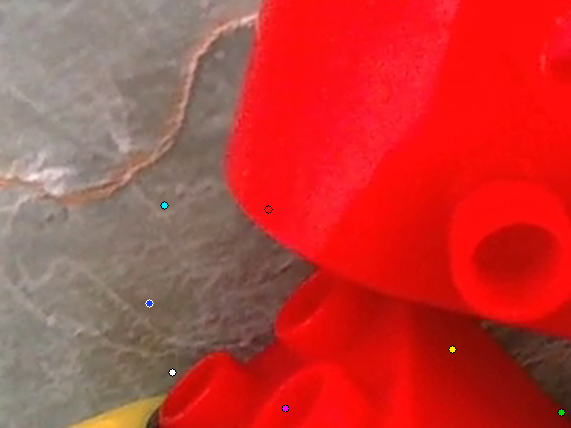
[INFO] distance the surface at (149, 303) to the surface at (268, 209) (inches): 1
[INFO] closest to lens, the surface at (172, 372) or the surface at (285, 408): surface at (285, 408)
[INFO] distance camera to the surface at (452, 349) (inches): 3
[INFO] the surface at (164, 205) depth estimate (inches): 3
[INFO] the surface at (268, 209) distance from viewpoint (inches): 3
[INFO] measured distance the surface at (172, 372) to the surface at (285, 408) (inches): 1
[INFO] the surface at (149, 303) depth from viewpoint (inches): 4
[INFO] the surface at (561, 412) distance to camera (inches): 3
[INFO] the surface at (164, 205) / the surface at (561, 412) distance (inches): 2
